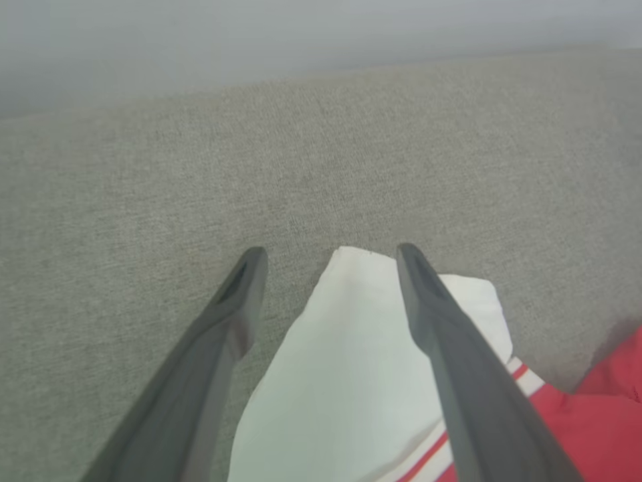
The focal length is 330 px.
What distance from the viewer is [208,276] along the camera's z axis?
0.179 meters

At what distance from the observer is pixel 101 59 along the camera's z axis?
12.70 inches

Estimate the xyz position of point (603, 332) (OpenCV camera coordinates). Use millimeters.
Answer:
(174, 57, 187)

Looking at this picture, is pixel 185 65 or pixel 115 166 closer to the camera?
pixel 115 166

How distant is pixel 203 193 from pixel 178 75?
23.8 cm

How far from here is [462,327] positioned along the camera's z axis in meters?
0.072

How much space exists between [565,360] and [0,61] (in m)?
0.510

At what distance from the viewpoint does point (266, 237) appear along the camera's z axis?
18.8 centimetres

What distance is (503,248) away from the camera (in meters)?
0.198

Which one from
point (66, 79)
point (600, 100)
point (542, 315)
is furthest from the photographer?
point (66, 79)

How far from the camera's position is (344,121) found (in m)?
0.226

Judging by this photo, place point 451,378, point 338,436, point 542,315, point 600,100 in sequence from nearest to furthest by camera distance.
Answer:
point 451,378 → point 338,436 → point 542,315 → point 600,100

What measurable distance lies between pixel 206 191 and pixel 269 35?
0.230m

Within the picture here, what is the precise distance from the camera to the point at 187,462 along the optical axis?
0.186 feet

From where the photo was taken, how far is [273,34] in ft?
1.101

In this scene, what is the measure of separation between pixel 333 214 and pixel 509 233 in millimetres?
115

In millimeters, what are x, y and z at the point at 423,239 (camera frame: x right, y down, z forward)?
(62, -1, 195)

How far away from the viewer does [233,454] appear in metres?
0.155

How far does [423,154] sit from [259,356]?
162 millimetres

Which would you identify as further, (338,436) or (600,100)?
(600,100)

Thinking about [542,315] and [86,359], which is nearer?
[86,359]

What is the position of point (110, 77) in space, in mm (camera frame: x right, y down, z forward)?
(-218, -169, 345)

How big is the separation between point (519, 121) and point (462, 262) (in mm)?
135
